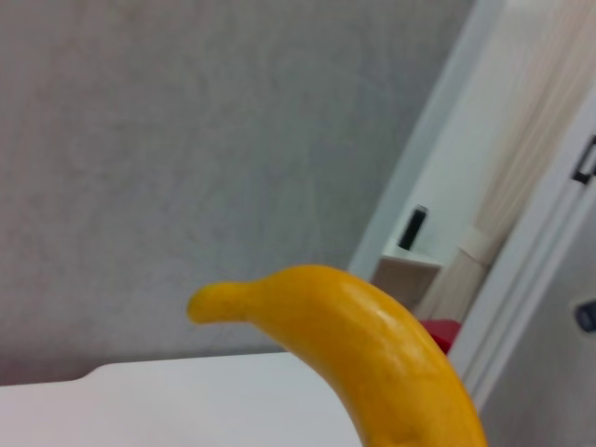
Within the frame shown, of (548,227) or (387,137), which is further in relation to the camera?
(548,227)

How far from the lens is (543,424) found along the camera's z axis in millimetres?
1542

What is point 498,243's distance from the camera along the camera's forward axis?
2696 millimetres

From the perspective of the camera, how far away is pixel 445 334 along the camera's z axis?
7.279 ft

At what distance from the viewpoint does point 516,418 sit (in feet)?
5.26

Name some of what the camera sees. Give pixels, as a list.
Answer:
- banana [372,345]

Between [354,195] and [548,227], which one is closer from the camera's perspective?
[354,195]

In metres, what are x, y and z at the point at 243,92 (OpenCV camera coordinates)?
(-0.049, -0.135, 0.573)

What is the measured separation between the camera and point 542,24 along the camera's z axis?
263.3 centimetres

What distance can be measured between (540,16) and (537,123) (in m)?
0.50

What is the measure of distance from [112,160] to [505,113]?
264.4cm

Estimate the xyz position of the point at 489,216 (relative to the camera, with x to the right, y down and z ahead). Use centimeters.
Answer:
(96.5, -4.7, 278.8)

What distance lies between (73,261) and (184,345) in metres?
0.20

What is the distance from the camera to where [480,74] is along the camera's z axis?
2.96 meters

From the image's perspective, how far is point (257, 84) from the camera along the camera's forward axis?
581 millimetres

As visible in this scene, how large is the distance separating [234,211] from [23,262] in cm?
22.5

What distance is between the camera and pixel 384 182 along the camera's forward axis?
0.81 m
